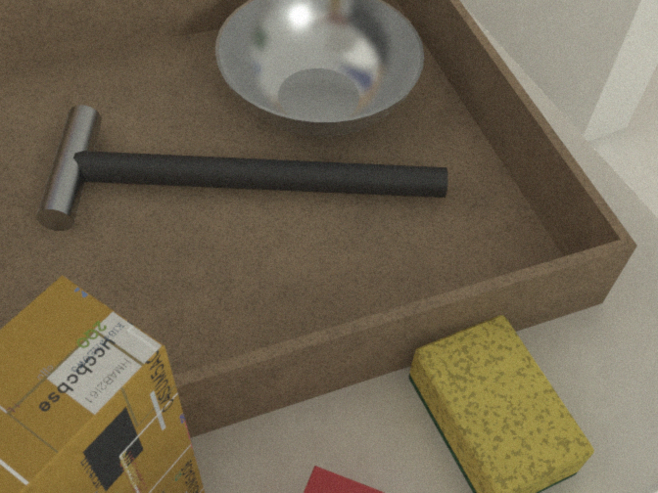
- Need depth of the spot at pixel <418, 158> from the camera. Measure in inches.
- 26.1 in
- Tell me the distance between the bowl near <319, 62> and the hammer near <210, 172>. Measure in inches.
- 7.0 in
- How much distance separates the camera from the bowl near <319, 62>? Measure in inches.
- 28.5 in
